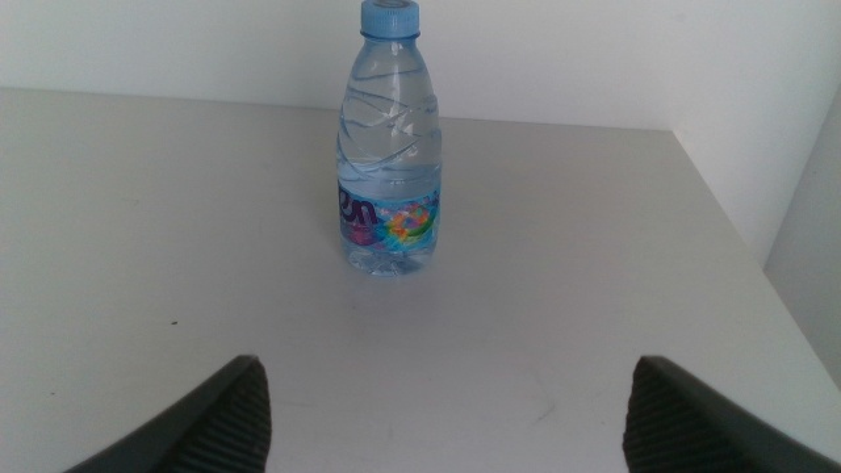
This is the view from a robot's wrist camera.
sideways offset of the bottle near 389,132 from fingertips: 2.4 cm left
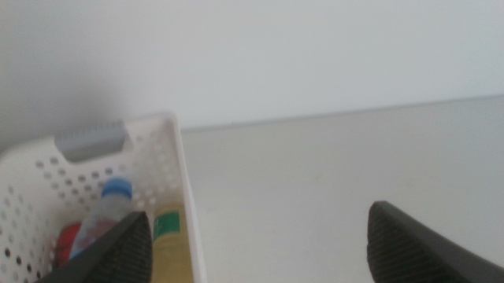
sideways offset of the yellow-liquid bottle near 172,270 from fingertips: 8.5 cm left
